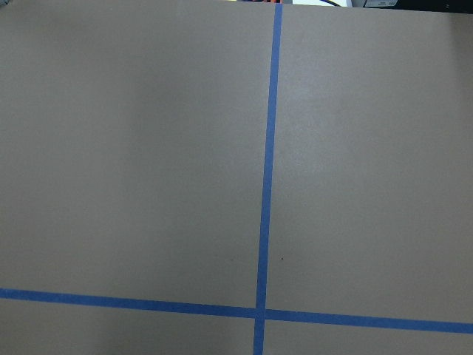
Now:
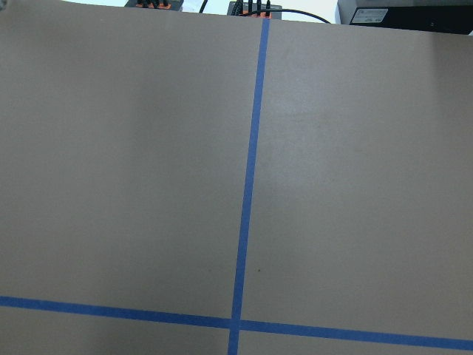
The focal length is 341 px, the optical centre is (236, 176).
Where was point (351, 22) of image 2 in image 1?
[364, 6]
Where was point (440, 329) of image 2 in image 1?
[470, 314]
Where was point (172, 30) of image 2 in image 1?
[183, 18]
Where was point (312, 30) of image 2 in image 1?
[327, 14]
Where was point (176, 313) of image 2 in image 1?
[199, 304]
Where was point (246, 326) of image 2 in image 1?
[271, 315]
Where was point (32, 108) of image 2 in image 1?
[43, 100]
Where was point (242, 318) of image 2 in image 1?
[266, 307]
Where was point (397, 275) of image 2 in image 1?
[424, 260]
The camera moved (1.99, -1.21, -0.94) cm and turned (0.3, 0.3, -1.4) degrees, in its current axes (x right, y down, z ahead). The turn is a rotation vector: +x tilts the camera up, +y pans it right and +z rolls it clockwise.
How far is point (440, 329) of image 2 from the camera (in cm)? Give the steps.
Match in image 1: (470, 314)
Lens distortion: small
Corrected for the turn = (470, 314) rotated by (-0.3, -0.3, 1.4) degrees = (464, 321)
Shift in x = 464 - 440 = 24 px
Pixels from centre = 464 - 236 = 228 px
Depth = (focal length * move right - pixels from centre * move ahead) / shift = (341 * 1.99 - 228 * (-0.94)) / 24 = (678.59 - (-214.32)) / 24 = 892.91 / 24 = 37.2 cm
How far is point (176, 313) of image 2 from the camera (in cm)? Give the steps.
Match in image 1: (199, 304)
Lens distortion: small
Corrected for the turn = (199, 304) rotated by (-0.3, -0.3, 1.4) degrees = (194, 305)
Shift in x = 194 - 176 = 18 px
Pixels from centre = 194 - 236 = -42 px
Depth = (focal length * move right - pixels from centre * move ahead) / shift = (341 * 1.99 - (-42) * (-0.94)) / 18 = (678.59 - 39.48) / 18 = 639.11 / 18 = 35.5 cm
